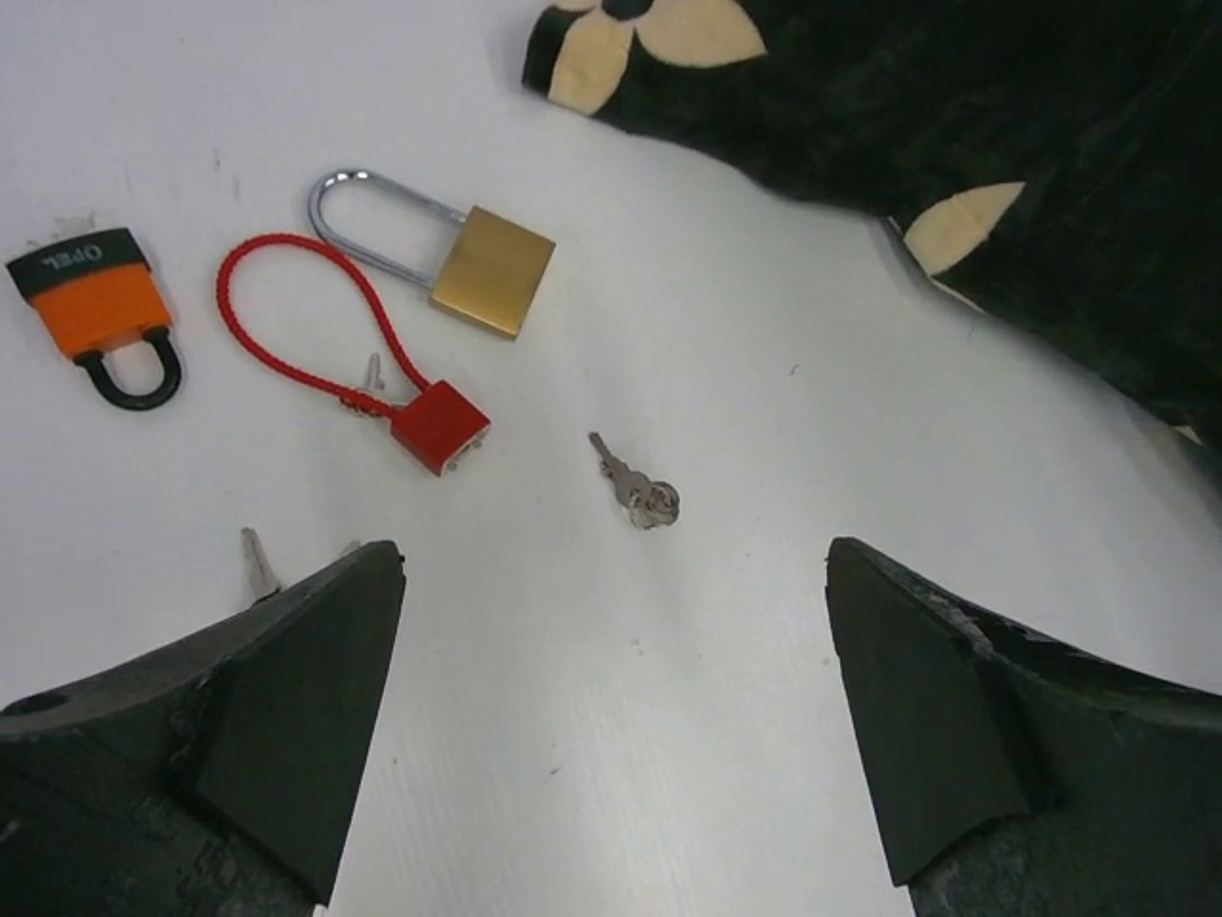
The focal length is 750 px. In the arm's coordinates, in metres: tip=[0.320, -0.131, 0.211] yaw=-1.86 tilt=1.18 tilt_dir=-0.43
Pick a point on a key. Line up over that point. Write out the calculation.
Key: at (634, 486)
Where the gripper would land: (479, 619)
Offset right in the image ~ 0.072 m
Offset up in the image ~ 0.064 m
Image right, in the arm's axes = (cos(yaw), sin(yaw)) = (cos(-1.86), sin(-1.86)) = (-0.285, -0.958)
Image up, in the arm's axes = (-sin(yaw), cos(yaw)) = (0.958, -0.285)
Move = offset right * image right + offset up * image up = 0.072 * (-0.285, -0.958) + 0.064 * (0.958, -0.285) = (0.041, -0.087) m
Goal = tip + move = (0.320, -0.131) + (0.041, -0.087) = (0.361, -0.218) m
Length of the move = sqrt(0.041**2 + (-0.087)**2) = 0.096 m
Lined up before the move (within 0.02 m)? 0.096 >= 0.02, so no
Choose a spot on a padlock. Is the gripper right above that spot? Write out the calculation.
Padlock: at (489, 276)
Where the gripper would land: (479, 619)
Offset right in the image ~ -0.005 m
Offset up in the image ~ 0.159 m
Image right, in the arm's axes = (cos(yaw), sin(yaw)) = (cos(-1.86), sin(-1.86)) = (-0.285, -0.958)
Image up, in the arm's axes = (-sin(yaw), cos(yaw)) = (0.958, -0.285)
Move = offset right * image right + offset up * image up = -0.005 * (-0.285, -0.958) + 0.159 * (0.958, -0.285) = (0.154, -0.041) m
Goal = tip + move = (0.320, -0.131) + (0.154, -0.041) = (0.474, -0.172) m
Length of the move = sqrt(0.154**2 + (-0.041)**2) = 0.159 m
Lined up (within 0.02 m)? 0.159 >= 0.02, so no
